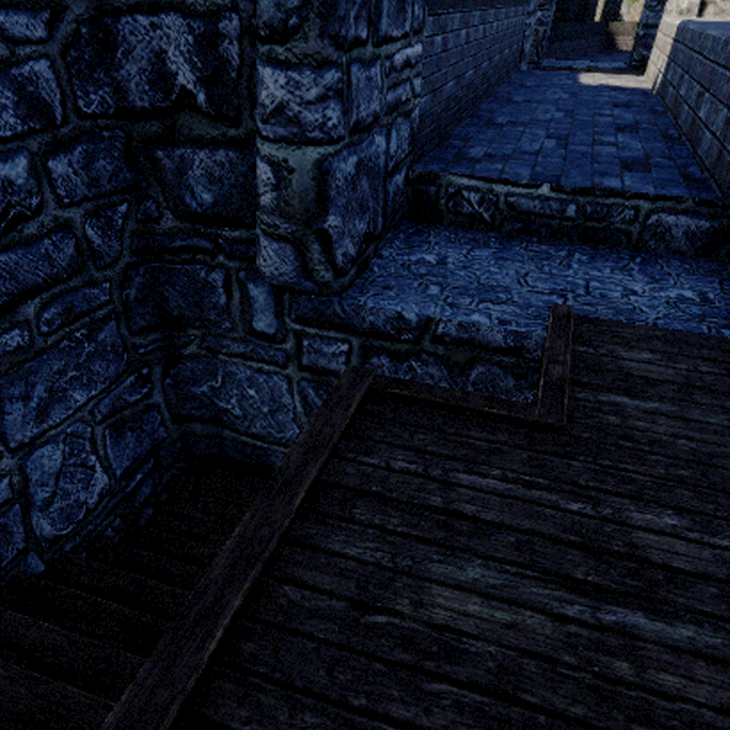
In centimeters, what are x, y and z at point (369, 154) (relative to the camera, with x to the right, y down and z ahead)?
(2, -145, 428)

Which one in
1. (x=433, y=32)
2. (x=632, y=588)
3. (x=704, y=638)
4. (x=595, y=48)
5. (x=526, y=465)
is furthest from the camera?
(x=595, y=48)

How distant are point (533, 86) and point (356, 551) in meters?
11.5

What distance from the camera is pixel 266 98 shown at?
3.50 metres

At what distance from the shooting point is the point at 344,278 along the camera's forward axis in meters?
4.24

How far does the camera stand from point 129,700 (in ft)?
5.07

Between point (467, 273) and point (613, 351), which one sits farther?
point (467, 273)

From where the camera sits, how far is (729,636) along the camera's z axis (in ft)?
6.25

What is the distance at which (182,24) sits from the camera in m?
3.71

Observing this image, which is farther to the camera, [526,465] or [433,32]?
[433,32]

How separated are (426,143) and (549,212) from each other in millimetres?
1569

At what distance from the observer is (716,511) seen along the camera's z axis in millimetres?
2449

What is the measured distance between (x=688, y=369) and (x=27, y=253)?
4.04 meters

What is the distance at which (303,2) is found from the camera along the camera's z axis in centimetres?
322

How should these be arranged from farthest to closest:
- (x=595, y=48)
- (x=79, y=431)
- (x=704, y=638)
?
(x=595, y=48), (x=79, y=431), (x=704, y=638)

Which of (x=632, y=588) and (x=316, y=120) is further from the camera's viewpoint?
(x=316, y=120)

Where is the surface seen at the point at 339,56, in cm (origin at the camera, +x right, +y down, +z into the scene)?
(-15, -168, 345)

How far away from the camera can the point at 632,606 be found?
1998 mm

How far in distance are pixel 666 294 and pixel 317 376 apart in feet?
8.99

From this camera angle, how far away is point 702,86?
694 centimetres

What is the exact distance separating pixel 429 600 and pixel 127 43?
12.3ft

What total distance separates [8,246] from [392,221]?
10.0 ft

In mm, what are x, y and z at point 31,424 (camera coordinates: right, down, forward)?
(-2189, 404, 3649)
